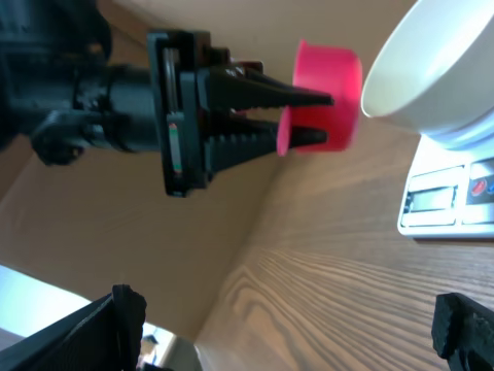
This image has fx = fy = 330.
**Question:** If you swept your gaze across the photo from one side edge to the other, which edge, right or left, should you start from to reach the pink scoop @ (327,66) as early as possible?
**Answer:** right

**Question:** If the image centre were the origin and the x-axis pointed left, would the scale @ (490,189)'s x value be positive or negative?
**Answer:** negative

